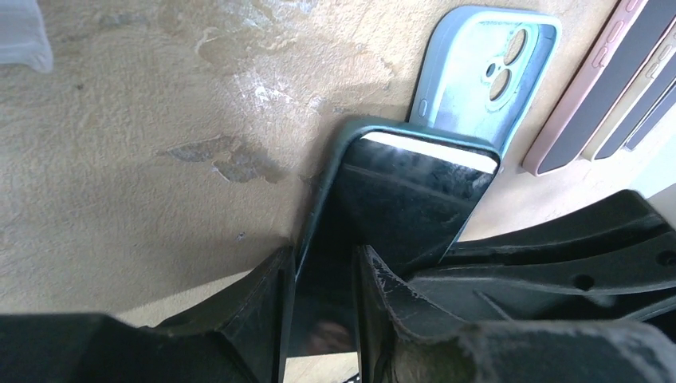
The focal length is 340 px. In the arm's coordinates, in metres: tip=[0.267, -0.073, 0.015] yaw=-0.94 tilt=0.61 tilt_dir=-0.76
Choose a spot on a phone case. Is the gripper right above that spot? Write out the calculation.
Phone case: pixel (453, 107)
Where the gripper would land: (325, 252)
Gap right in the image ≈ 0.071 m
Gap up in the image ≈ 0.046 m
Image right, in the arm's axes = (cos(yaw), sin(yaw)) = (cos(-0.94), sin(-0.94)) = (0.590, -0.808)
Image up, in the arm's axes = (-sin(yaw), cos(yaw)) = (0.808, 0.590)
Move = gap right · image right + gap up · image up = 0.071 · (0.590, -0.808) + 0.046 · (0.808, 0.590) = (0.079, -0.030) m
Goal = tip + move = (0.267, -0.073) + (0.079, -0.030) = (0.346, -0.103) m
Distance to move = √(0.079² + (-0.030)²) = 0.085 m
Lined up (within 0.02 m)? 0.085 ≥ 0.02, so no
